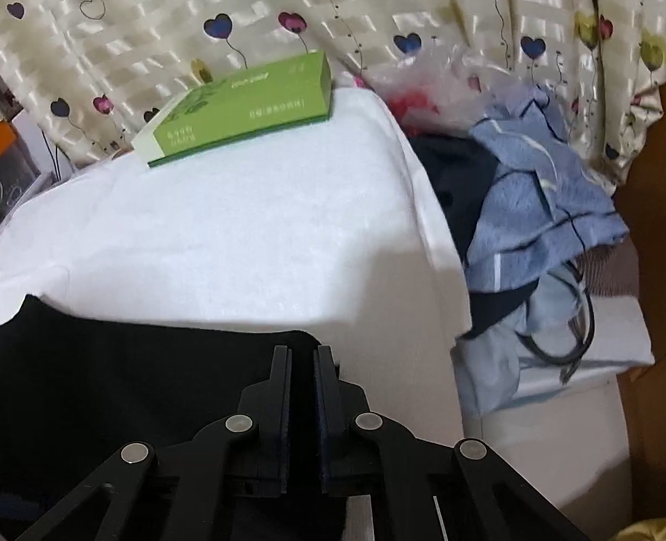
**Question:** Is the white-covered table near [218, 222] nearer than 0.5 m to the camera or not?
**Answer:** Yes

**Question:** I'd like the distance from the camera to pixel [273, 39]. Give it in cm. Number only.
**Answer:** 44.2

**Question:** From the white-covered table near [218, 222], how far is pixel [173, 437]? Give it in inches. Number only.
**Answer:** 6.6

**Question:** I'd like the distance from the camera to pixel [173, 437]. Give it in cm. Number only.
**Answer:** 13.7

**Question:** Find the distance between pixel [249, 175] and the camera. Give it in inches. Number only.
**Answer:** 11.2

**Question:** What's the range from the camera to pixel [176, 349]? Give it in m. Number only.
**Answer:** 0.170

